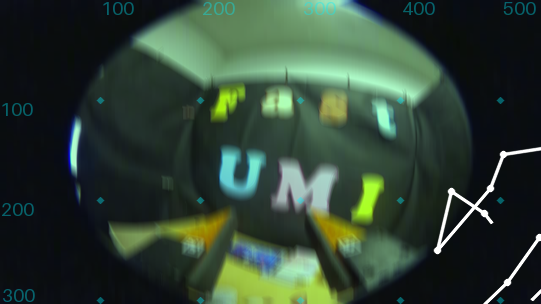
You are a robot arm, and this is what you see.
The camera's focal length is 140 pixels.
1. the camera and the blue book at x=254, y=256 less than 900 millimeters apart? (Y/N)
Y
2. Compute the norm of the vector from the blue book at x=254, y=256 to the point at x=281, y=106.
1082 millimeters
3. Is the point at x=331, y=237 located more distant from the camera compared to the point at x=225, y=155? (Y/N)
N
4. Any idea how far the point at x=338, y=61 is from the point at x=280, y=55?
707 millimeters
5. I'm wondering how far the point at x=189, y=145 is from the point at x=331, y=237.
1325 millimeters
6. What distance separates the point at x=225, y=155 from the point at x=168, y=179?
629 millimeters
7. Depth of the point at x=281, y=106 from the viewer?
942 millimeters
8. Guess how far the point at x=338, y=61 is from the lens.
994 millimeters
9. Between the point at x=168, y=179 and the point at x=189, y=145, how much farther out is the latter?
163 millimeters
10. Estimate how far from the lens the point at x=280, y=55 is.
1242 millimeters
